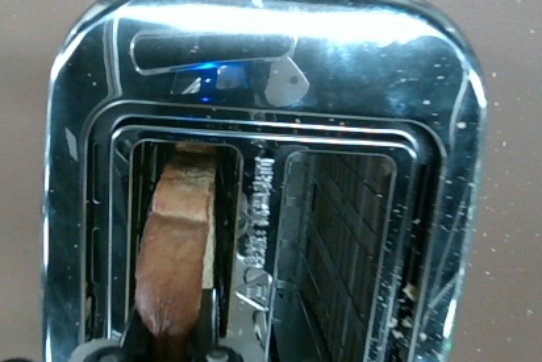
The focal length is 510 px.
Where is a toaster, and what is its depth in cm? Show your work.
Pixel: (336, 94)
Edge pixels: (45, 161), (473, 210)
Apparent span = sqrt((473 - 45)^2 + (210 - 161)^2) = 431 px
Physical span ≈ 14.6 cm
Depth = focal length * physical span / apparent span = 510 * 14.6 / 431 = 17.3 cm
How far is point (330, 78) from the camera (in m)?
0.16
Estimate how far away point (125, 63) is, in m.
0.16
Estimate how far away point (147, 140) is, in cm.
16.6
